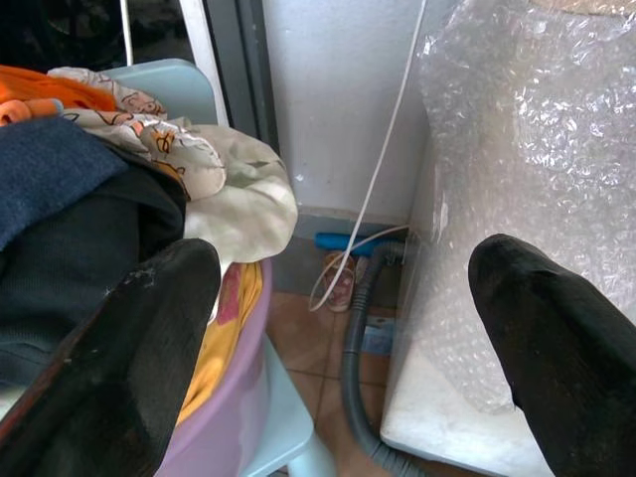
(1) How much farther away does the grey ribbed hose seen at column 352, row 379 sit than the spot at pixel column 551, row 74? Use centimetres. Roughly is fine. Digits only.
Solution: 65
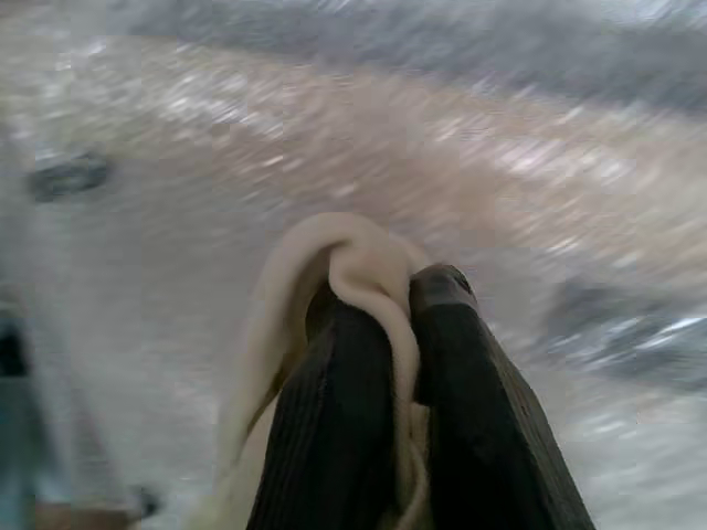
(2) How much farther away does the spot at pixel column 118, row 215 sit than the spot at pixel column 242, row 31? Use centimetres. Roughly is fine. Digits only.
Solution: 5
